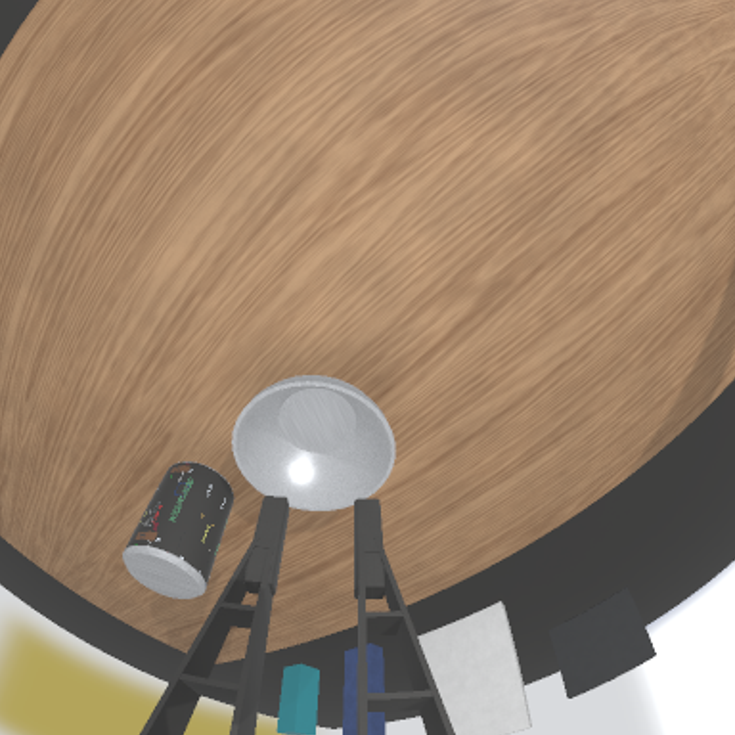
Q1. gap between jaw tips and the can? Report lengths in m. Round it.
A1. 0.17 m

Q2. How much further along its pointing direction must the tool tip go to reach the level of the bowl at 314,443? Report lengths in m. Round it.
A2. 0.14 m

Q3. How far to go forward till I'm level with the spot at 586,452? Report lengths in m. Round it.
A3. 0.14 m

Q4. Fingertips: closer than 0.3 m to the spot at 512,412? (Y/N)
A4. Y

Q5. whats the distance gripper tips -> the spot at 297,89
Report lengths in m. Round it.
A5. 0.24 m

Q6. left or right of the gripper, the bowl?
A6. left

